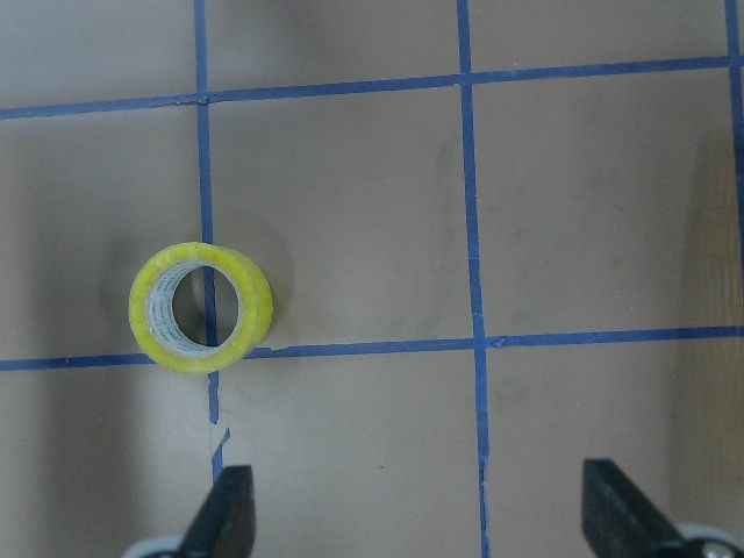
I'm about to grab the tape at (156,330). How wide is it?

11.6 centimeters.

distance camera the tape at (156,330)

45.2 centimeters.

